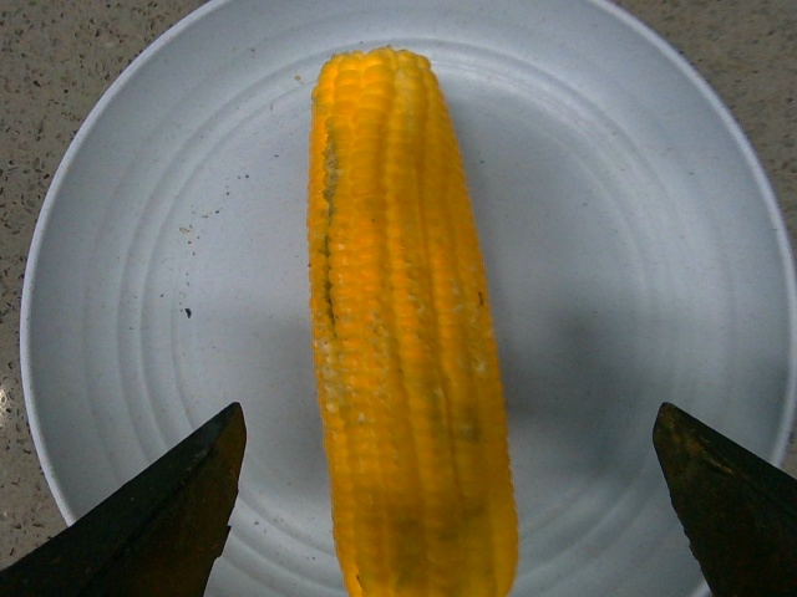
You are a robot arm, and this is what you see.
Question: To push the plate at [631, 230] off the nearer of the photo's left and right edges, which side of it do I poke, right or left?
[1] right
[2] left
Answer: [2]

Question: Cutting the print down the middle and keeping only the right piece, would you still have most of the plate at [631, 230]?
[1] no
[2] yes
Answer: [2]

